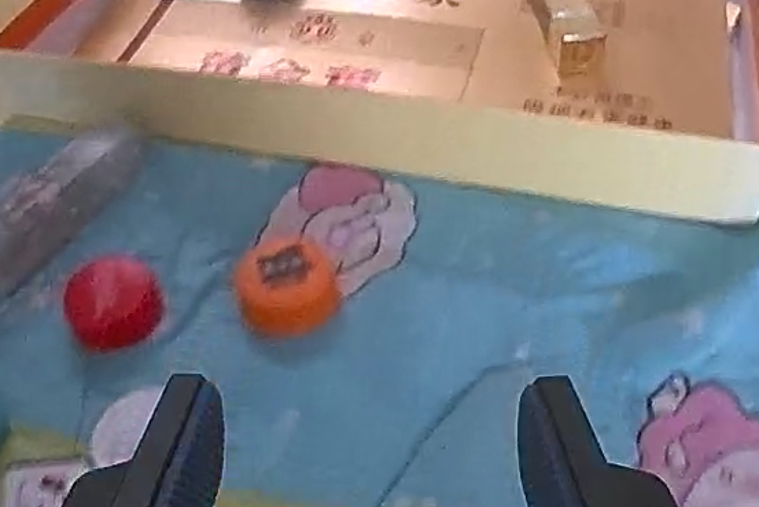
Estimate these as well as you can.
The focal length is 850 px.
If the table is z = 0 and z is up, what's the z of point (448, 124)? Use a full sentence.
Measured up from the table, point (448, 124) is at 2.5 cm.
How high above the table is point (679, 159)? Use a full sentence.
Relative to the table, the height of point (679, 159) is 2.5 cm.
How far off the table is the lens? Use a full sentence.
The camera is 19.2 cm above the table.
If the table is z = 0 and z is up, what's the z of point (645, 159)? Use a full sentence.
Point (645, 159) is 2.3 cm above the table.
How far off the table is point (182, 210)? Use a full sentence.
Relative to the table, the height of point (182, 210) is 0.0 cm.
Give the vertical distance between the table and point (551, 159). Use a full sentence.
Relative to the table, the height of point (551, 159) is 1.7 cm.
